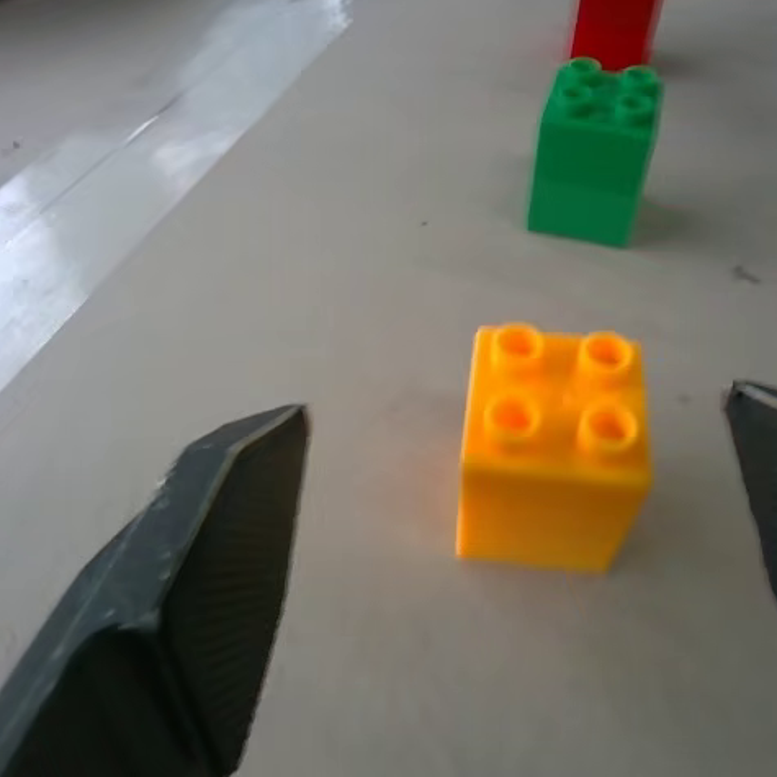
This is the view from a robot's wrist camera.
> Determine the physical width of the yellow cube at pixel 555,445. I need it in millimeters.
30 mm
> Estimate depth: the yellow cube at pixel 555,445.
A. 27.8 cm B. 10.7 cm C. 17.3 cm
B
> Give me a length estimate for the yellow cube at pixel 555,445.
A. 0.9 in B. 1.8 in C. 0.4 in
B
